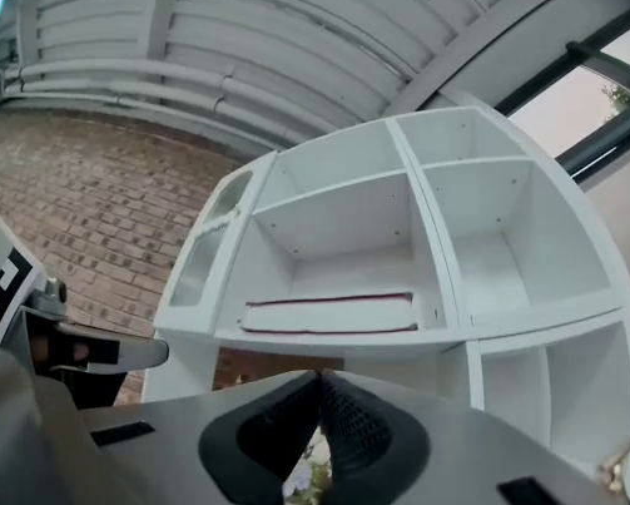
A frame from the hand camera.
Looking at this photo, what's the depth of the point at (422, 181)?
32.8 cm.
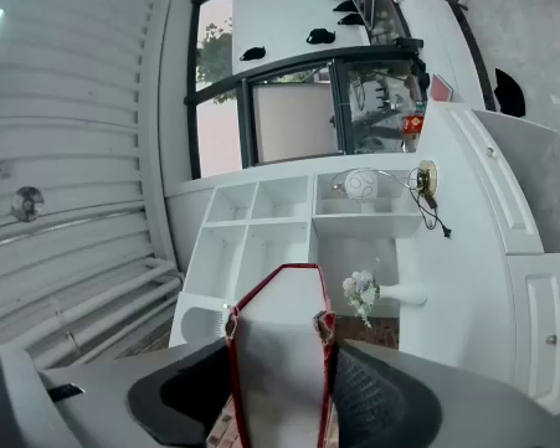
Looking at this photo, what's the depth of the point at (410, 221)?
76.4 cm.
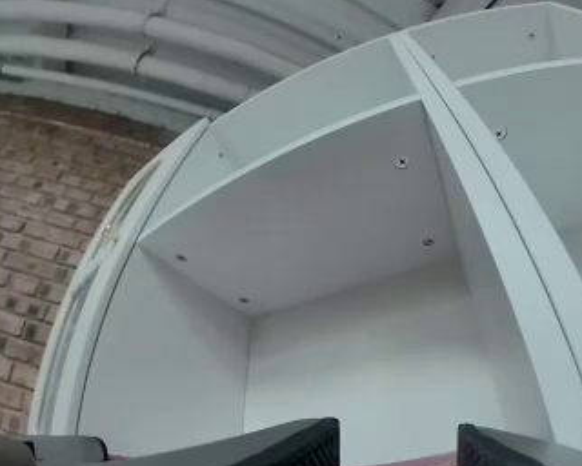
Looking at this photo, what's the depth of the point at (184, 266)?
43.6 cm.
